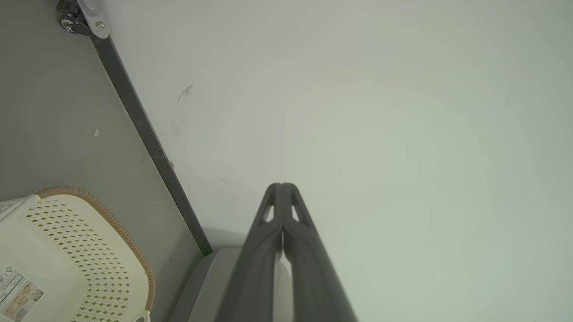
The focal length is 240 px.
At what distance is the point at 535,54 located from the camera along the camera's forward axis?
44.6 centimetres

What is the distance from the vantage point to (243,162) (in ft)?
2.243

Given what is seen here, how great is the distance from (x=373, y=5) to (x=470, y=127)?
13.88 inches

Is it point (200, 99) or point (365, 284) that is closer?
point (200, 99)

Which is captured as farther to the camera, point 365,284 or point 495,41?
point 365,284

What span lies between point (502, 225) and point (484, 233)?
49mm

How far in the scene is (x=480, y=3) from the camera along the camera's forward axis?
0.414 m

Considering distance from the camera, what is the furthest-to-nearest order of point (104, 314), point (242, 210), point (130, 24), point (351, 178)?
point (242, 210) > point (351, 178) > point (130, 24) > point (104, 314)

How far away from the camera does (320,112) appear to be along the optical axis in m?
0.576

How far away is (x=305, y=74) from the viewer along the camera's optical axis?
531 millimetres

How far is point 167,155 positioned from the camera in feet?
2.288

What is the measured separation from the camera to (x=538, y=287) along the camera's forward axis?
729 millimetres

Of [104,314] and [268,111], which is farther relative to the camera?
[268,111]

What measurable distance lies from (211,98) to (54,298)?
48.8 cm

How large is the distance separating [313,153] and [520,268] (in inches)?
29.01

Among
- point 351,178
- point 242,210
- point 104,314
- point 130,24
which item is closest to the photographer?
point 104,314

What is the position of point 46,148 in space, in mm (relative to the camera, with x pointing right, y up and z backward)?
(-446, 23, -430)

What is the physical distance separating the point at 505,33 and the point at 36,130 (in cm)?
88.9

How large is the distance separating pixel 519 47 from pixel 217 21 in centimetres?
60.1

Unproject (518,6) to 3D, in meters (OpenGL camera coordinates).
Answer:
(0.423, 0.281, -0.407)

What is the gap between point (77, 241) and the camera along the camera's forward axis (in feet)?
1.356

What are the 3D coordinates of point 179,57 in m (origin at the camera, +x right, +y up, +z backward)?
(-0.238, 0.233, -0.535)

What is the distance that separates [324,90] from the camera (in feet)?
1.789
